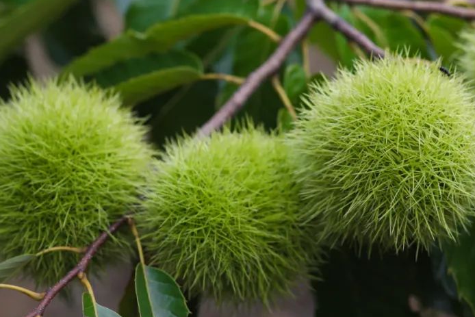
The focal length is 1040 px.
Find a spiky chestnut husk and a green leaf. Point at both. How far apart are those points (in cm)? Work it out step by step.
Spiky chestnut husk: pixel (53, 174), depth ≈ 30.4 cm
Green leaf: pixel (148, 41), depth ≈ 36.1 cm
Gap in the image plane ≈ 4.8 cm
Depth gap = 36.1 - 30.4 = 5.7 cm
Straight-line distance = √(gap in the image plane² + depth gap²) = √(4.8² + 5.7²) = 7.5 cm
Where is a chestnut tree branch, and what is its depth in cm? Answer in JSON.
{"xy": [61, 283], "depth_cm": 29.0}
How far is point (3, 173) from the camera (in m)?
0.31
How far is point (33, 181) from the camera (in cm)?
30.3
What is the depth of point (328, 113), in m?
0.29
